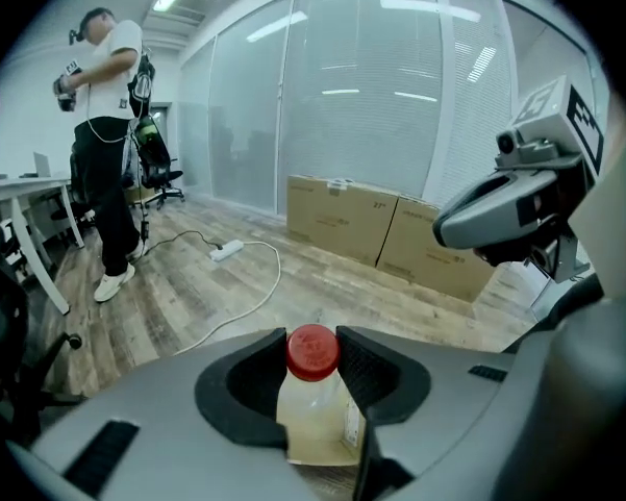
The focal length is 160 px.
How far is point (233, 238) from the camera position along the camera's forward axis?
1.100 m

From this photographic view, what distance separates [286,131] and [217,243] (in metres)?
1.044

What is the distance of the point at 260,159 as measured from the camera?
132.5cm

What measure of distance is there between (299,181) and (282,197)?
489 mm

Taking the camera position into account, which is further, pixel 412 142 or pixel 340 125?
pixel 340 125

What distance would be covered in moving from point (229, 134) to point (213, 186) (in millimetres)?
766

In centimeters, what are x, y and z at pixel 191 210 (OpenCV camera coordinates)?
(-143.9, -47.7, 154.9)

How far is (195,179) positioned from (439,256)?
3015 millimetres

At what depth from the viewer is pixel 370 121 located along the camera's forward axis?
830 mm

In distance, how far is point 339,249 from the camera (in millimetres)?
1026

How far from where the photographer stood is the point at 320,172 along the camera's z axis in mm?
1144

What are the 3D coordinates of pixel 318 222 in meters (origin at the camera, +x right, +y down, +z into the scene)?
(0.034, -0.184, 1.012)

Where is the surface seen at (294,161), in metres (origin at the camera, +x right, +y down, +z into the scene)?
(-0.151, -0.735, 1.199)

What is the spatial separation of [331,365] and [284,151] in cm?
145.3

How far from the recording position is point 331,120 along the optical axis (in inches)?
36.60

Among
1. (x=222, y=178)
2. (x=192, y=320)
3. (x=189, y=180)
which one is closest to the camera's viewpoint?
(x=192, y=320)

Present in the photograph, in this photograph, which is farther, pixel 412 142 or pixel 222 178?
pixel 222 178

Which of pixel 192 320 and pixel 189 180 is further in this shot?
pixel 189 180

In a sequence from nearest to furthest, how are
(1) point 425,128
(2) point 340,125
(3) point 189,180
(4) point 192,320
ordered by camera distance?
1. (4) point 192,320
2. (1) point 425,128
3. (2) point 340,125
4. (3) point 189,180

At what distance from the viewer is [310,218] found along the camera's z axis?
1.022m

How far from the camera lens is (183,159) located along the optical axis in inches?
76.20

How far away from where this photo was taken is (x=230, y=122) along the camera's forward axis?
1280 mm

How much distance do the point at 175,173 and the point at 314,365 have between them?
2806 millimetres
